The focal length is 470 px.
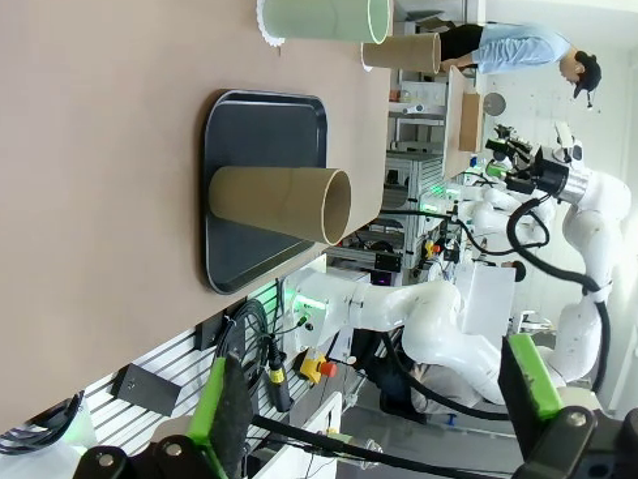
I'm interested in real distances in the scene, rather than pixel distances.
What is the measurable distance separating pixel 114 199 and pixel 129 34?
0.160 meters

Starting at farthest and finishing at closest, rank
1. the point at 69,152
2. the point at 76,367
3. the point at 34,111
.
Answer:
1. the point at 76,367
2. the point at 69,152
3. the point at 34,111

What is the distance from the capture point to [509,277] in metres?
2.551

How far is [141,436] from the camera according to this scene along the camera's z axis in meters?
0.703

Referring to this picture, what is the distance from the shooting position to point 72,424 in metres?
0.546

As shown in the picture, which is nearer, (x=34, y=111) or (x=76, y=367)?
(x=34, y=111)

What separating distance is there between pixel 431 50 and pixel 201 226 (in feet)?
2.000

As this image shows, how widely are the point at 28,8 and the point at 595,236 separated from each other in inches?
39.79

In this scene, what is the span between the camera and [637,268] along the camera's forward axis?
149.24 inches

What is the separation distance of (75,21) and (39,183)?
5.59 inches

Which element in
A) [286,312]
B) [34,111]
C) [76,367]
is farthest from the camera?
[286,312]

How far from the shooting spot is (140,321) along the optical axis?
0.486 m

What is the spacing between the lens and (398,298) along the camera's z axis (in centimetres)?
107.8

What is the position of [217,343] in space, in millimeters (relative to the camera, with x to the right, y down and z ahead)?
(-194, 199, 872)

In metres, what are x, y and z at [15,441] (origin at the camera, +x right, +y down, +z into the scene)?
(-0.357, 0.240, 0.436)

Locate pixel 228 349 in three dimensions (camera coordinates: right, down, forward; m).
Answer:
(-0.179, 0.217, 0.907)

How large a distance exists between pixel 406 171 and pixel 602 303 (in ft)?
5.845

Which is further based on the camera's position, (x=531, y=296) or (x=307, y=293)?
(x=531, y=296)

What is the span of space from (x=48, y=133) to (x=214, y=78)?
0.240 meters

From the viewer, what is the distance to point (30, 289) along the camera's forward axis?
13.82 inches

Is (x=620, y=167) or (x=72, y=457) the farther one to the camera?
(x=620, y=167)

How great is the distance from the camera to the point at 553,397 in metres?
0.102

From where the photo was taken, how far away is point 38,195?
1.137ft
